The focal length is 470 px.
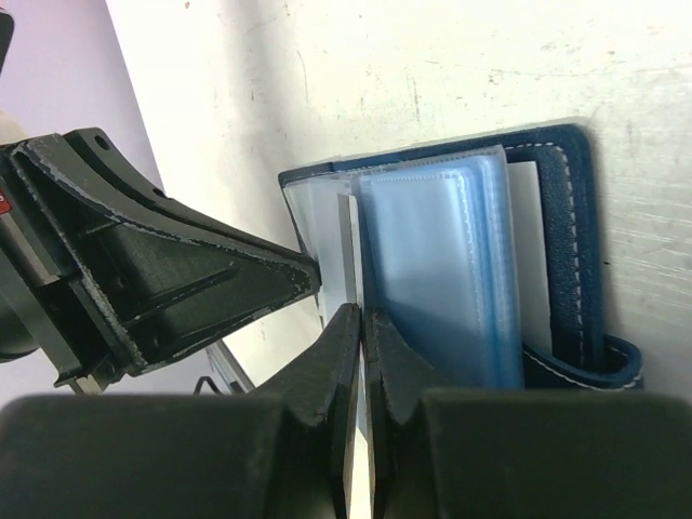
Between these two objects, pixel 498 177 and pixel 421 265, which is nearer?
pixel 498 177

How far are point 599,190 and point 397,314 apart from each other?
6.9cm

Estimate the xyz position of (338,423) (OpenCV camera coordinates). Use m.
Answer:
(-0.001, 0.026, 0.076)

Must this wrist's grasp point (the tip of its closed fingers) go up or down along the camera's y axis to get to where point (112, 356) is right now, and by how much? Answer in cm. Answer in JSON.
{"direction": "down", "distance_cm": 2.2}

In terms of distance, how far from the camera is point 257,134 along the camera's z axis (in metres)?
0.243

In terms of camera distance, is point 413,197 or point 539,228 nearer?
point 539,228

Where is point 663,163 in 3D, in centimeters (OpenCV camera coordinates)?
(5.1, -1.5, 7.2)

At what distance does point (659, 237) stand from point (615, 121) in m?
0.021

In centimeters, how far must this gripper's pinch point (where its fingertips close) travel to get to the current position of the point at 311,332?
12.7

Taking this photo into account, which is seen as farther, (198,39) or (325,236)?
(198,39)

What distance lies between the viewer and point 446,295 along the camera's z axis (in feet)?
0.367

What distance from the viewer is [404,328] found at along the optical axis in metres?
0.136

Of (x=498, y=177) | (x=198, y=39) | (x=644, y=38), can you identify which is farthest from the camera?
(x=198, y=39)

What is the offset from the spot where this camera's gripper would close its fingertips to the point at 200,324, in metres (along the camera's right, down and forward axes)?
(-0.067, 0.010, 0.057)

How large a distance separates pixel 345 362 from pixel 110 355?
13.8cm

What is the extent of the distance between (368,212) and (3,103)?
2.160 feet

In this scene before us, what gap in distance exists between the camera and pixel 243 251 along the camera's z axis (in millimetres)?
198

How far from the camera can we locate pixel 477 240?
0.097 meters

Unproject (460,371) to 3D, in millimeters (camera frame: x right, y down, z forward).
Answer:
(28, 27, 113)

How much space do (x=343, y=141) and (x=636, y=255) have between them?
0.107 meters

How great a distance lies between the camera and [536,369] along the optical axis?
0.100 metres

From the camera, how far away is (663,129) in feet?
0.231

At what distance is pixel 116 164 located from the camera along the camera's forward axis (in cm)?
20.6

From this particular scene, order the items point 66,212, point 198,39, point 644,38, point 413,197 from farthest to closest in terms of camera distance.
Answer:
point 198,39, point 66,212, point 413,197, point 644,38

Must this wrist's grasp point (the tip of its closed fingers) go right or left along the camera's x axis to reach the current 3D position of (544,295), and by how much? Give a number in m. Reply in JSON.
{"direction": "right", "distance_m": 0.037}

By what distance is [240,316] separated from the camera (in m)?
0.207

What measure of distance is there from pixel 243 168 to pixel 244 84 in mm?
58
